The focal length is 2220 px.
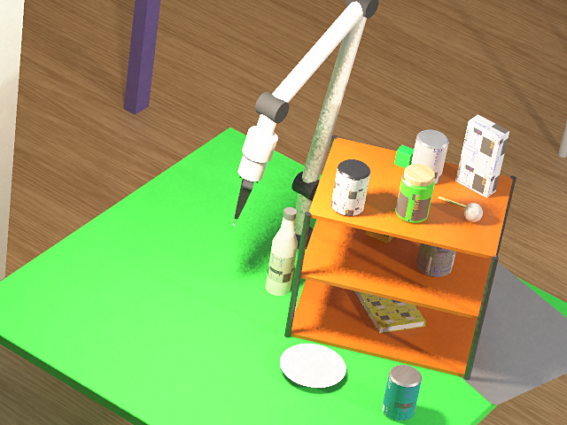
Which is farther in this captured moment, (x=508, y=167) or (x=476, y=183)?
(x=508, y=167)

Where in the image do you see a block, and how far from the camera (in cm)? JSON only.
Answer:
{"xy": [404, 157], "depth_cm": 511.8}

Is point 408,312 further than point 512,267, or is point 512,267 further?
point 512,267

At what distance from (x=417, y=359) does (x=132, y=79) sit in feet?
6.515

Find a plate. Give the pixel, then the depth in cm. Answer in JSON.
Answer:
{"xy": [313, 365], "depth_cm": 507.9}

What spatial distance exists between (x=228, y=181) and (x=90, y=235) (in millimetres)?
431

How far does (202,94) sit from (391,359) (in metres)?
2.072

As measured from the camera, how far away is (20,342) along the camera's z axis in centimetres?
501.8

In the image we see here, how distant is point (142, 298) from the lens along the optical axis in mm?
5197

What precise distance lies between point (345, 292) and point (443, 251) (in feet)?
1.128

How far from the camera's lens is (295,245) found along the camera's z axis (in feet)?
17.063

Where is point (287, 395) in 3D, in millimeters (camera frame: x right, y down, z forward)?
(9, 412, 4990)

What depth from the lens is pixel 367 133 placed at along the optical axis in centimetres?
695.5

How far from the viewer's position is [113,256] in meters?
5.312

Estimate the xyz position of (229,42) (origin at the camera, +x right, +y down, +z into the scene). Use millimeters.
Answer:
(-176, -560, 7277)

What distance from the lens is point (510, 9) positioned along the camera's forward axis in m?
7.680

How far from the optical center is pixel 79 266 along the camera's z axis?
526.5 centimetres

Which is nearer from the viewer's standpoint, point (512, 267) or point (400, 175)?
point (400, 175)

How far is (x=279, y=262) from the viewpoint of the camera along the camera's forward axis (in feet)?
17.104
